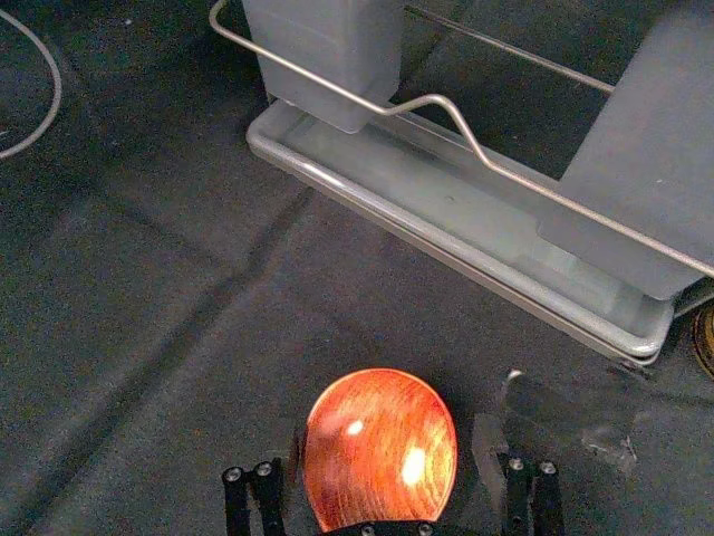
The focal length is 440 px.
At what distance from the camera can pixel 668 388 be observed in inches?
7.94

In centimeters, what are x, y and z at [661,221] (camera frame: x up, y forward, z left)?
(1.6, 14.7, -10.3)

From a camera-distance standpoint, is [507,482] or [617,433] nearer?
[507,482]

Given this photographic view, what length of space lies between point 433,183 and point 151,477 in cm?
20.3

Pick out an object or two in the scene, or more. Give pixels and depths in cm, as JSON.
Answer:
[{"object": "bowl", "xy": [382, 440], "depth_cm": 17.2}]

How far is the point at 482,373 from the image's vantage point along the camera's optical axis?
0.683 ft

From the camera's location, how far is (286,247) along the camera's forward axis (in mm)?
244

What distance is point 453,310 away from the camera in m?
0.223

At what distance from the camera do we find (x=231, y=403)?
0.207 m

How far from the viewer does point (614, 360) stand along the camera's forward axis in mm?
206

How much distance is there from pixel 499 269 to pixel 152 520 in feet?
0.639

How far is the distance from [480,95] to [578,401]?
0.659 feet

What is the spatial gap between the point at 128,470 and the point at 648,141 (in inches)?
9.37

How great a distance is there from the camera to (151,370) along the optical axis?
216 millimetres

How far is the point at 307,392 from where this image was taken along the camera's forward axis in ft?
0.683

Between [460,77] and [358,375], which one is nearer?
[358,375]

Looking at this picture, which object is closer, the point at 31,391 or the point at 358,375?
the point at 358,375

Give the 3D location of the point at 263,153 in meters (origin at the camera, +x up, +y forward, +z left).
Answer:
(0.069, 0.264, 0.056)
